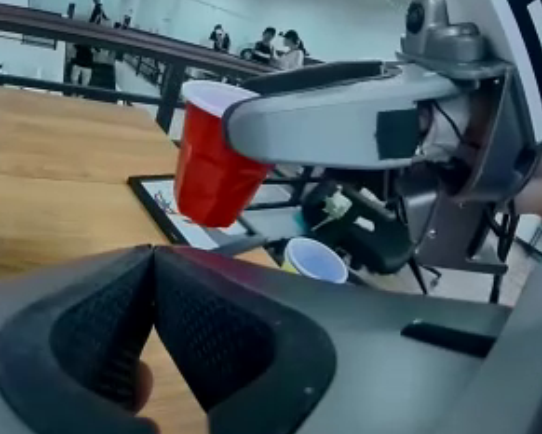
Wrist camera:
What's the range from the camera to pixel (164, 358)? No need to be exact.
26 centimetres.
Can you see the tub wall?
No.
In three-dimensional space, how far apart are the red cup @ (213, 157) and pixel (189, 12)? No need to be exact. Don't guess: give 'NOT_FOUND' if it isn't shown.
620 centimetres.
